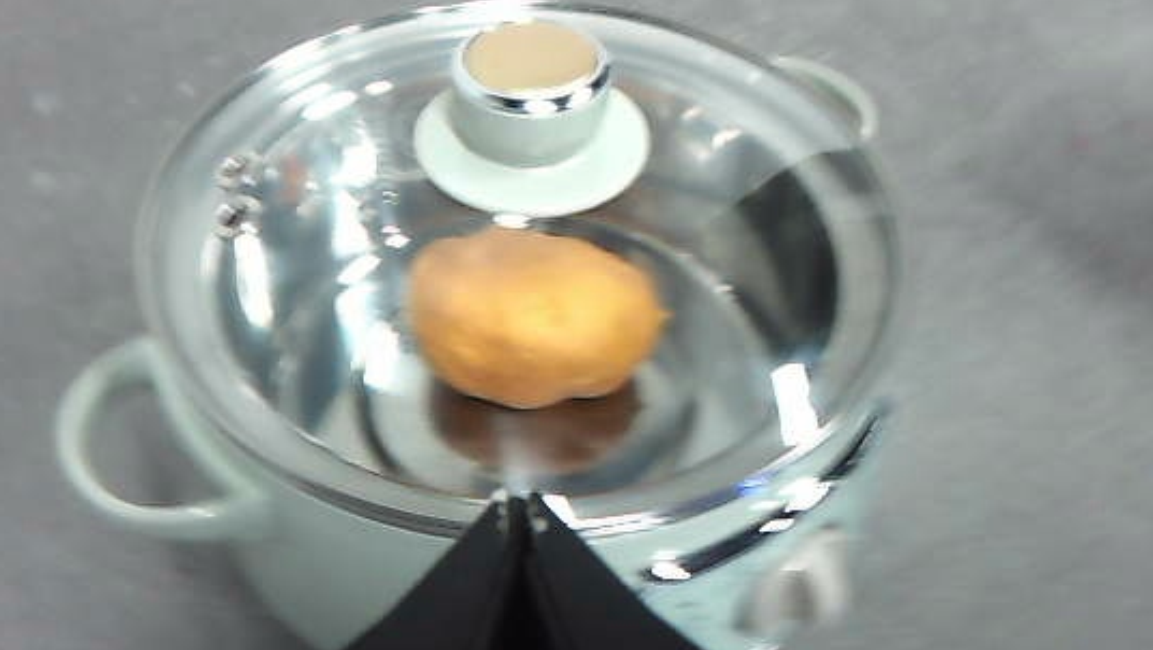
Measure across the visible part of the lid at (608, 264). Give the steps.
True size ≈ 24.1 cm
Endpoints: (138, 264), (895, 264)
Apparent size = 895 - 138 = 757 px
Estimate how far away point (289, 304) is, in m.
0.360
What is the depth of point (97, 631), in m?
0.370
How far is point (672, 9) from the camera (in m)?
0.650
